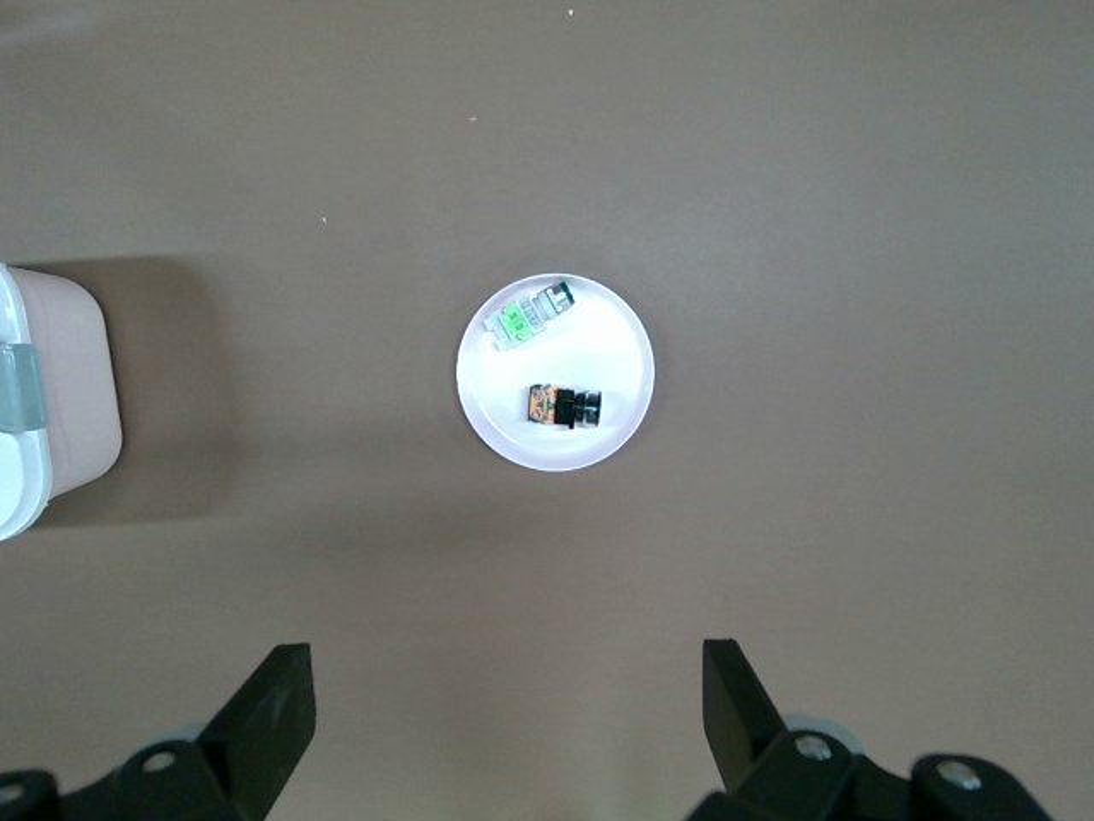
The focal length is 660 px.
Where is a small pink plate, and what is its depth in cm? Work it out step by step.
Location: (623, 344)
Edges: (485, 302), (624, 441)
Span in pixels = √((624 − 485)² + (441 − 302)²) = 197 px
Real span ≈ 18.4 cm
Distance = focal length × real span ÷ span in pixels = 660 × 18.4 ÷ 197 = 61.6 cm
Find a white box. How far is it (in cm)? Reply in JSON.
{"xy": [52, 392], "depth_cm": 53.3}
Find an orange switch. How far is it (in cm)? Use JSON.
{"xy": [564, 406], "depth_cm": 62.3}
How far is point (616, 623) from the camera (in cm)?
66.8
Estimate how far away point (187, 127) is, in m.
0.611
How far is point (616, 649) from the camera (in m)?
0.672
